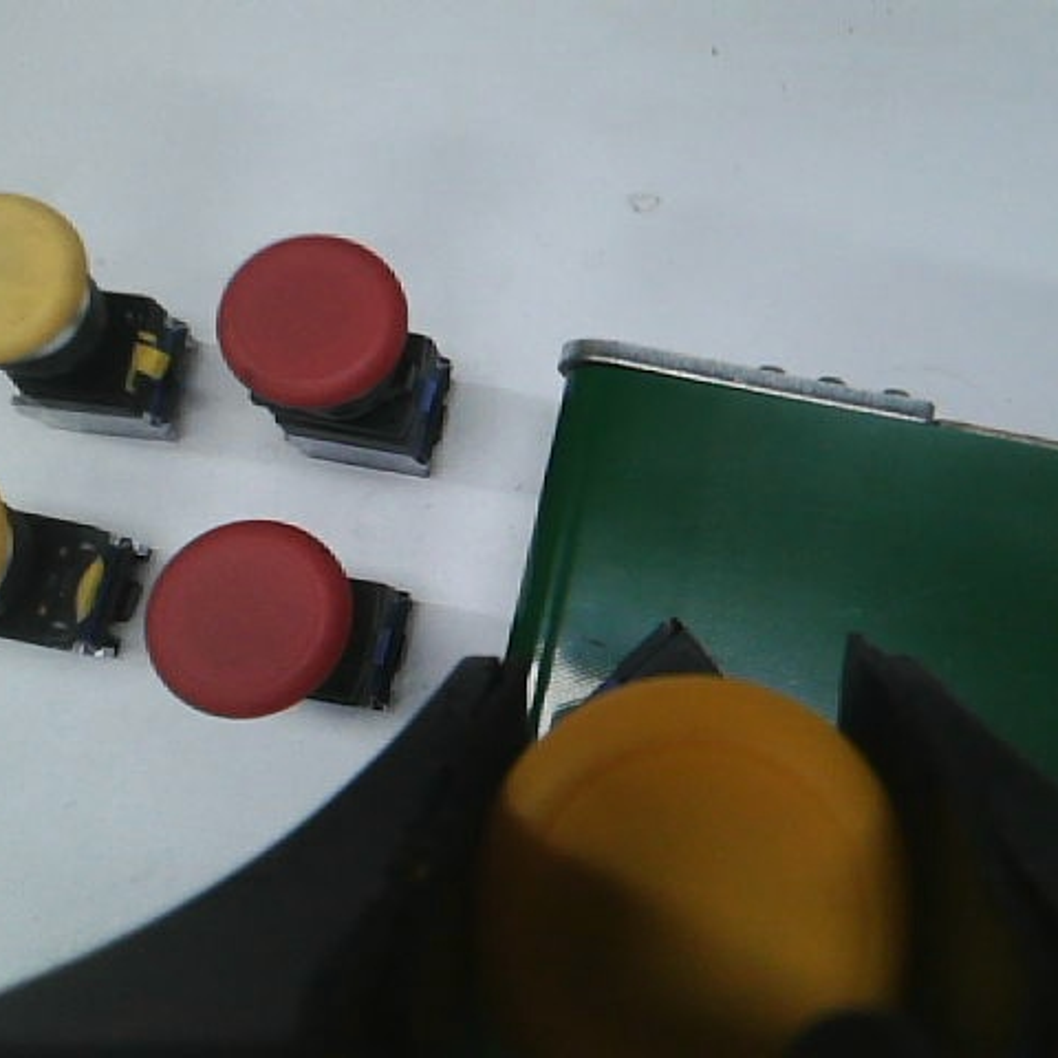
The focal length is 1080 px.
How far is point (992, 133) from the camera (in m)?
0.327
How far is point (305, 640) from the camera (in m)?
0.206
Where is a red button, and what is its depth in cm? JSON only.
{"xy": [252, 600], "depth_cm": 20.7}
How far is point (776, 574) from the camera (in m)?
0.221
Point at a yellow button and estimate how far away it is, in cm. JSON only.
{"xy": [27, 252], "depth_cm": 22.0}
